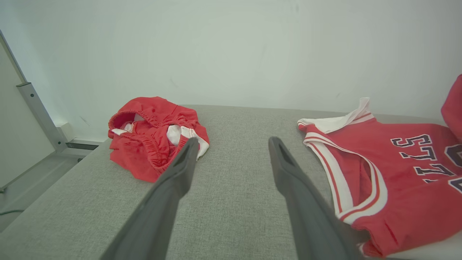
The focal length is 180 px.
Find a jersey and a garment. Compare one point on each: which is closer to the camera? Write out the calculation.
Jersey: at (392, 163), depth ≈ 24.2 cm
Garment: at (153, 125), depth ≈ 31.1 cm
Comparison: 24.2 < 31.1
Answer: jersey
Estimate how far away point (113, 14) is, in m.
0.55
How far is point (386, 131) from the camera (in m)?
0.31
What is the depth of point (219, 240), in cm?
18.5
